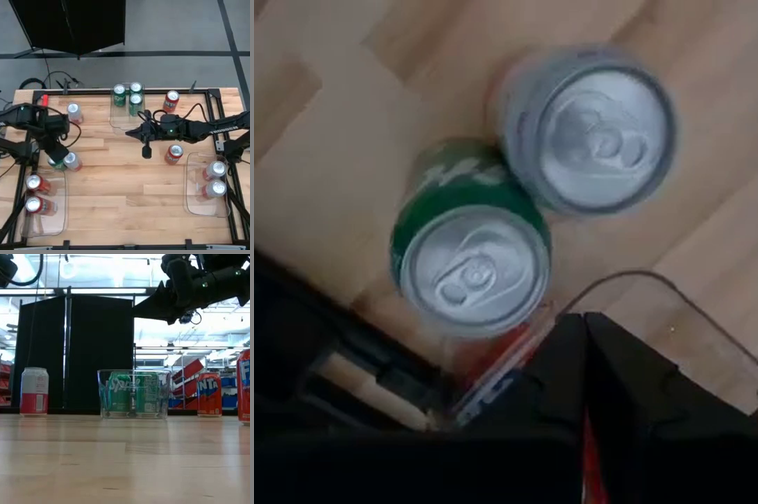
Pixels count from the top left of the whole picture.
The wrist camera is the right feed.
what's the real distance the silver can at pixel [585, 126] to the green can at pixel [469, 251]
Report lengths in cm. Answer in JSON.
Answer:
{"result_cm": 6.1}
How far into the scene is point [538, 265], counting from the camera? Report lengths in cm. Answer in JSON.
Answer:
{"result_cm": 17.6}
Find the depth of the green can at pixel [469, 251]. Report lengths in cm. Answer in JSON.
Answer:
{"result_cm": 16.7}
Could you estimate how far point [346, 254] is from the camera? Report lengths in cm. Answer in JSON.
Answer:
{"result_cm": 28.9}
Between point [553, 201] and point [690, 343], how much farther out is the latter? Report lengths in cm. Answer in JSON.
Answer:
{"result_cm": 19.6}
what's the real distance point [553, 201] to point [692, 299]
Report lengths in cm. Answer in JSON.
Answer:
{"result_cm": 22.8}
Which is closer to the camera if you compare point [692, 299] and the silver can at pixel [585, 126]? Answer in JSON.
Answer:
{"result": "silver can at pixel [585, 126]"}
